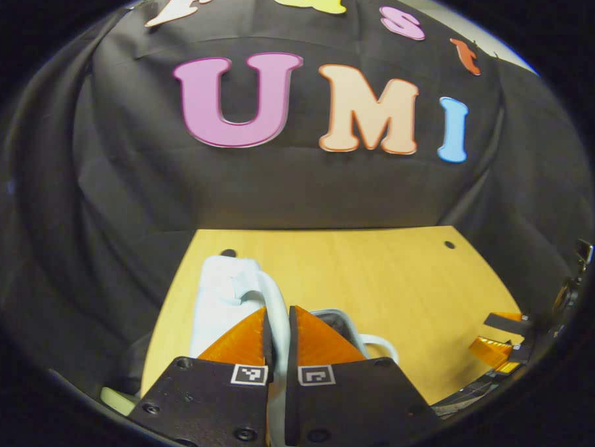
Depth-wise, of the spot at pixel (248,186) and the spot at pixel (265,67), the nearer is the spot at pixel (265,67).
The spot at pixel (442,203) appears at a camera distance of 75.4 cm.
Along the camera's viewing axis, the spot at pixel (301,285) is 52.5 cm out.
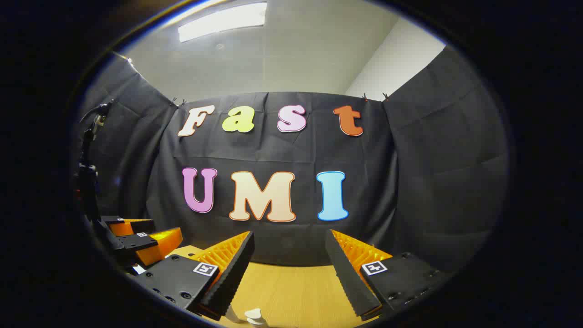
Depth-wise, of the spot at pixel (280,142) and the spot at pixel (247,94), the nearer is the spot at pixel (280,142).
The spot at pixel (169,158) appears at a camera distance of 82.4 cm.
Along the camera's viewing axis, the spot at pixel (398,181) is 83.4 cm out.
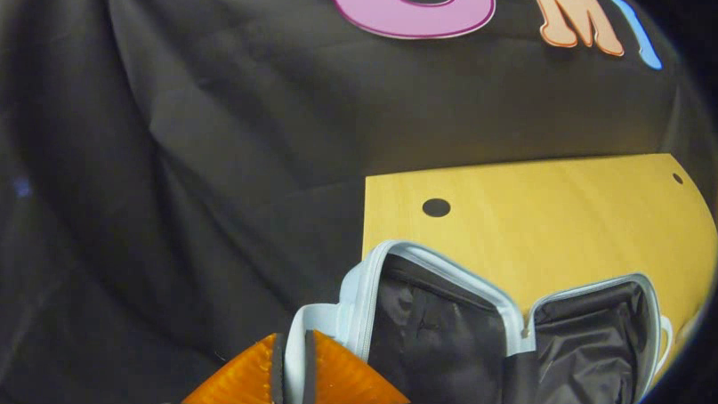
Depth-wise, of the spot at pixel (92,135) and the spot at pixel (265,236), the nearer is the spot at pixel (92,135).
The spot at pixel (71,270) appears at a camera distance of 24.6 cm.
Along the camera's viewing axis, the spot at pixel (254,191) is 61.9 cm out.
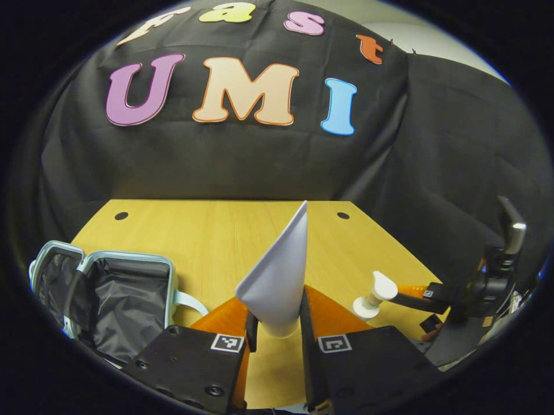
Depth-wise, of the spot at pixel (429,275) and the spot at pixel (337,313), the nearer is the spot at pixel (337,313).
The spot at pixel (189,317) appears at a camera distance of 24.6 cm.
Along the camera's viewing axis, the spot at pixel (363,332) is 6.1 cm out.
